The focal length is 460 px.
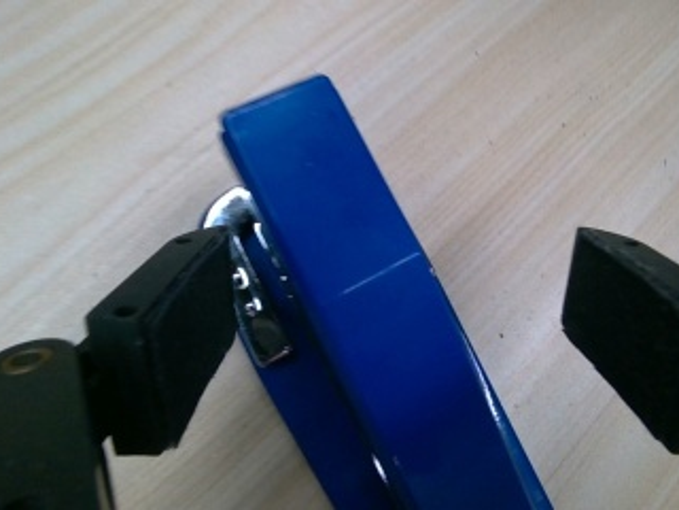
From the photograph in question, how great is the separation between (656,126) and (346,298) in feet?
0.491

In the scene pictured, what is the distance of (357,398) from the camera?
0.080 metres

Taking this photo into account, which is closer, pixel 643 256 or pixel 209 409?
pixel 643 256

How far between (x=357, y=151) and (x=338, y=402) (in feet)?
0.231

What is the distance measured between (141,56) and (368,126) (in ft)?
0.253

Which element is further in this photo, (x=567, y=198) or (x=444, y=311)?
(x=567, y=198)

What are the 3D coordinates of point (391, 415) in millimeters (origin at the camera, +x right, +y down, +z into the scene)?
(9, 28, 80)

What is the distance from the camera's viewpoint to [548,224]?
0.147 meters

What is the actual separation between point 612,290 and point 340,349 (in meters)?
0.051

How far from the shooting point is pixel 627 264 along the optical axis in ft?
0.253

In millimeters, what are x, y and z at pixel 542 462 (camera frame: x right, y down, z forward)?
(59, 60, 130)

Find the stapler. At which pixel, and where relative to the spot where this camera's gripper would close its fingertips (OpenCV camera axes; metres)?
(378, 319), offset (-0.011, 0.009, -0.030)

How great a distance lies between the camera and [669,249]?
0.148 meters

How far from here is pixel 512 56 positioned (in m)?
0.163

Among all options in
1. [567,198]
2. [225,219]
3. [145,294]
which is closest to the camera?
[145,294]

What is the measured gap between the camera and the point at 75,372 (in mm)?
64

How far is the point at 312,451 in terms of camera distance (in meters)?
0.124

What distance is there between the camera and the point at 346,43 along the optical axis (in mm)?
160
